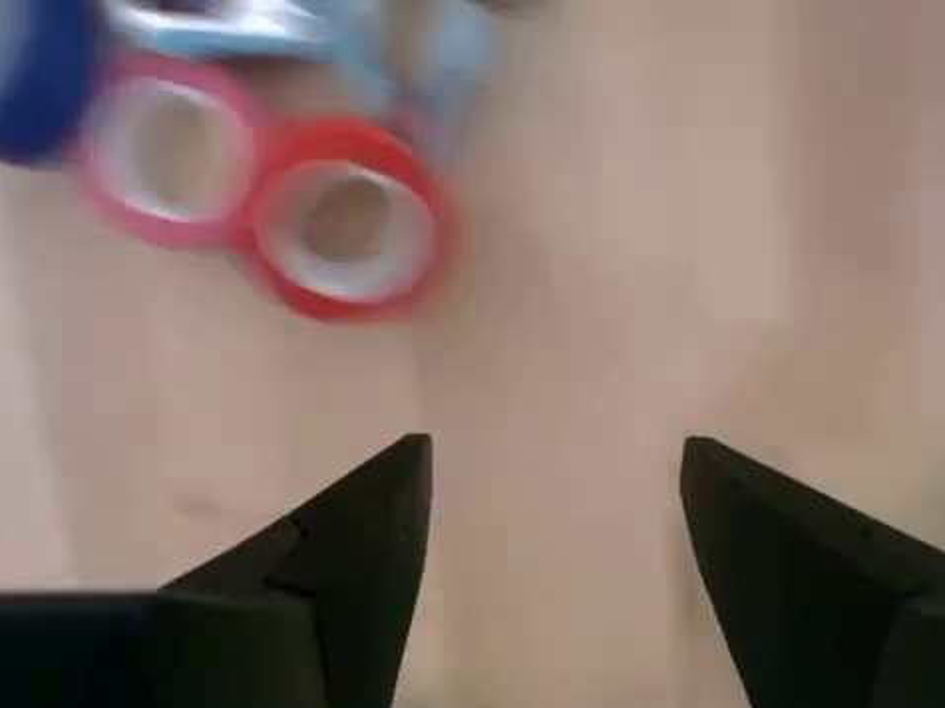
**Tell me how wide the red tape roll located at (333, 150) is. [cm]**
6.1 cm

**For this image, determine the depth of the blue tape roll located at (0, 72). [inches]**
7.1 in

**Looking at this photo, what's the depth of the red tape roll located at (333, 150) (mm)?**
190 mm

